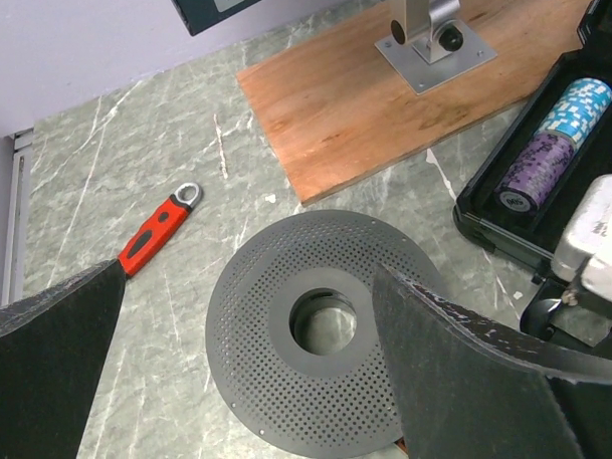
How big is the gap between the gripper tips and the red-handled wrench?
0.362 m
